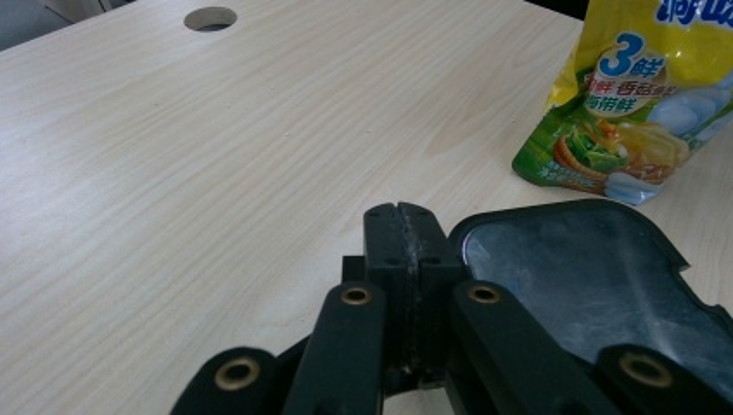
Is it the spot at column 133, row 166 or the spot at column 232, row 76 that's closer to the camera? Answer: spot at column 133, row 166
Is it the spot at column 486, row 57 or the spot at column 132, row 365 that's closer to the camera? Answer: spot at column 132, row 365
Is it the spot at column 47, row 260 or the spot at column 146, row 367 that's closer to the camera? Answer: spot at column 146, row 367
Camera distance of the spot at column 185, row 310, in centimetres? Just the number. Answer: 18.9
